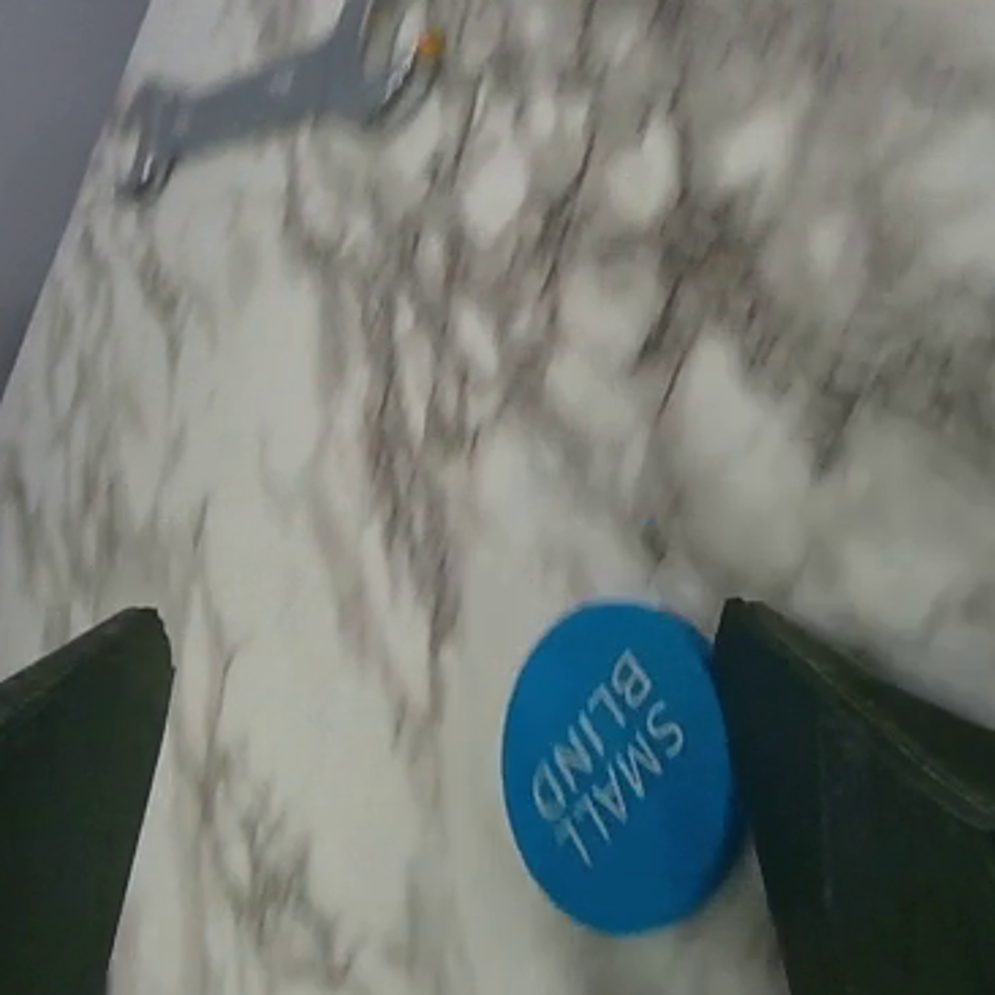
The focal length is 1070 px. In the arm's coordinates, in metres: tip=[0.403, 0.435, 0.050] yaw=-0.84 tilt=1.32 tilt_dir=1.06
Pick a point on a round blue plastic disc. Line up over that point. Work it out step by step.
Round blue plastic disc: at (626, 822)
Spot straight below the gripper: (593, 644)
Offset right in the picture ≈ 0.005 m
Offset up in the picture ≈ -0.027 m
Picture right, in the arm's axes = (cos(yaw), sin(yaw)) = (cos(-0.84), sin(-0.84)) = (0.667, -0.745)
Picture up, in the arm's axes = (-sin(yaw), cos(yaw)) = (0.745, 0.667)
Move = offset right * picture right + offset up * picture up = 0.005 * (0.667, -0.745) + (-0.027) * (0.745, 0.667) = (-0.017, -0.022) m
Target = tip + move = (0.403, 0.435) + (-0.017, -0.022) = (0.386, 0.413) m
Length of the move = sqrt((-0.017)^2 + (-0.022)^2) = 0.028 m
Already lined up (within 0.02 m)? 0.028 >= 0.02, so no
